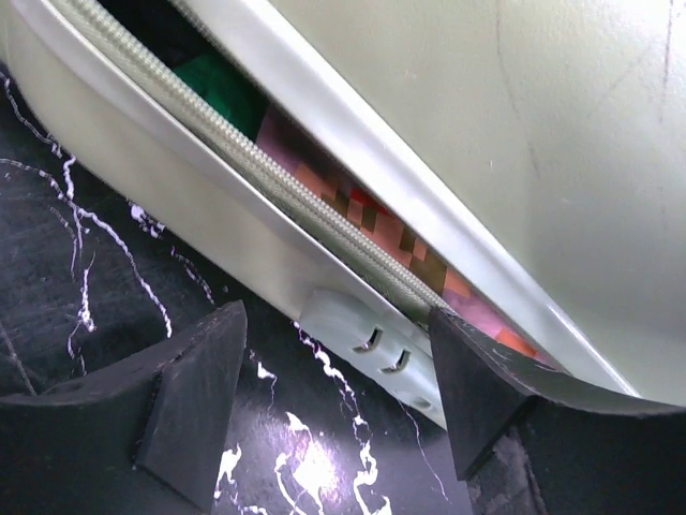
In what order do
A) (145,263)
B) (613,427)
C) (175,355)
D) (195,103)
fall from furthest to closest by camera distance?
(145,263) → (195,103) → (175,355) → (613,427)

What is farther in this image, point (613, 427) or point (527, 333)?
point (527, 333)

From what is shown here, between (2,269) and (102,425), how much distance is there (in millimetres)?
152

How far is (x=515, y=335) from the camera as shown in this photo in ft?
0.574

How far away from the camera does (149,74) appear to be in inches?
4.34

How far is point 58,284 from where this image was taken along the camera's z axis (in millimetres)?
178

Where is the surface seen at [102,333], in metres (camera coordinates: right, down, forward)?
(-0.107, 0.032, 0.184)

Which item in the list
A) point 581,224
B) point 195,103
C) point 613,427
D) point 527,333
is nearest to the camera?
point 613,427

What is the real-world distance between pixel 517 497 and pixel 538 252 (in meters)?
0.092

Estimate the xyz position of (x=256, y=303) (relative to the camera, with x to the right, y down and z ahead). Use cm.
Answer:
(-4.9, 2.3, 23.4)

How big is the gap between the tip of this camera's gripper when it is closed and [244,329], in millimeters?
34

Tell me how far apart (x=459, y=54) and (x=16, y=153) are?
0.617 feet

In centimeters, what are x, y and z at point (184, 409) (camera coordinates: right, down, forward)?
(-3.4, 3.2, 9.0)

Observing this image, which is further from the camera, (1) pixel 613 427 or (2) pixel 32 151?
(2) pixel 32 151

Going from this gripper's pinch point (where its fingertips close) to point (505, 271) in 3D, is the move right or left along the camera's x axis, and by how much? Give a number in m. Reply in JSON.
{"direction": "right", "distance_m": 0.060}

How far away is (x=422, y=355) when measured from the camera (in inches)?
6.95

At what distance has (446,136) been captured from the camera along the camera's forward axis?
0.124m

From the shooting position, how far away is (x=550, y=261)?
0.491 ft

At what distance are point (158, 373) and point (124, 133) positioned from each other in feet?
0.287

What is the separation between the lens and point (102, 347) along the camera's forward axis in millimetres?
182

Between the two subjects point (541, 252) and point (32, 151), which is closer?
point (541, 252)

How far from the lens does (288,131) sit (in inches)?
5.42

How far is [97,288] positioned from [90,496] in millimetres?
148

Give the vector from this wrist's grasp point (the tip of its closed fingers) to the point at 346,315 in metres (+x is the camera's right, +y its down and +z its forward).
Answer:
(0.003, 0.002, 0.011)

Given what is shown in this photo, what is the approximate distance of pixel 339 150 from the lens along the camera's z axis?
0.121m

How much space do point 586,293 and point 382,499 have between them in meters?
0.177

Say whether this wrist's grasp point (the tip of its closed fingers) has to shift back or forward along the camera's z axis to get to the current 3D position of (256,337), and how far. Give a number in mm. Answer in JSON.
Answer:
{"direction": "forward", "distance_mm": 79}
